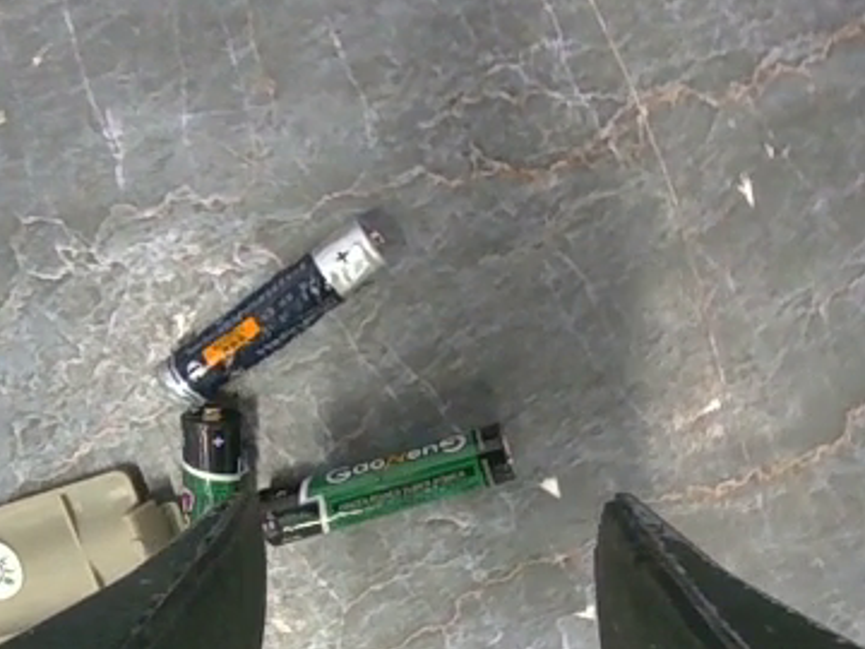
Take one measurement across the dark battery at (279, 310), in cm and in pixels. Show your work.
Real size: about 4.2 cm
Endpoints: (169, 389), (382, 237)
Size in the image = sqrt((382 - 169)^2 + (389 - 237)^2) = 262 px
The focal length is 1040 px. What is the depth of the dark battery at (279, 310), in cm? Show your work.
Distance from the camera = focal length * real size / size in the image = 1040 * 4.2 / 262 = 16.7 cm
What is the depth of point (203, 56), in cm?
16.4
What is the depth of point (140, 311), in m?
0.174
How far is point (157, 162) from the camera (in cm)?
16.8
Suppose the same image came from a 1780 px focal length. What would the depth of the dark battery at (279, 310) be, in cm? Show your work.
Distance from the camera = focal length * real size / size in the image = 1780 * 4.2 / 262 = 28.5 cm
